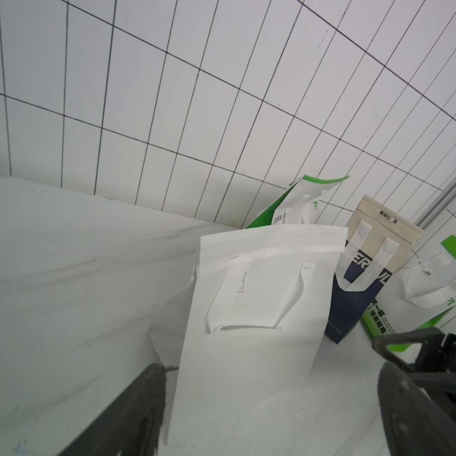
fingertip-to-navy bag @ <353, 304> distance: 44.1 cm.
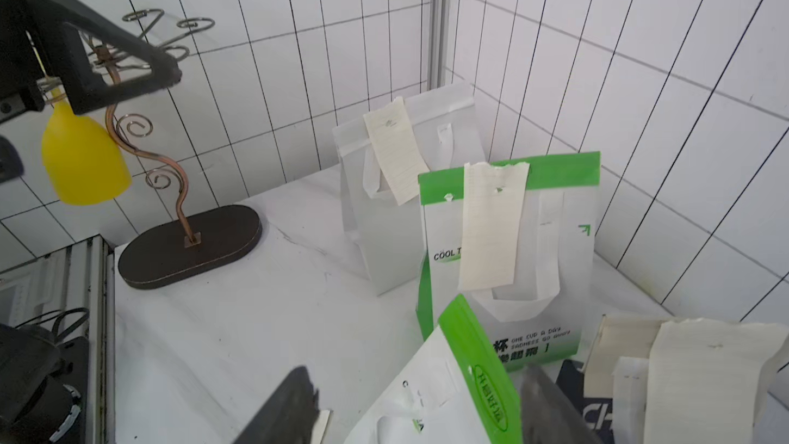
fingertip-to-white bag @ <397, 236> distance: 44.9 cm.
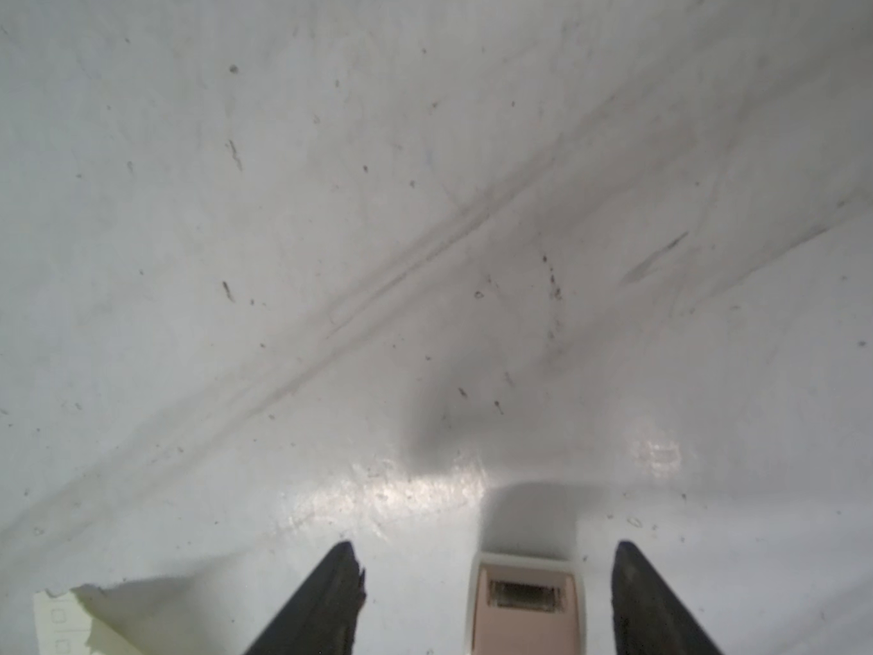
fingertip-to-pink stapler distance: 1.8 cm.
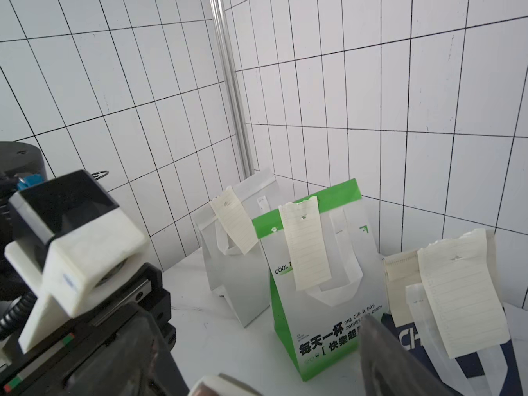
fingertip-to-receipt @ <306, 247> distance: 35.3 cm.
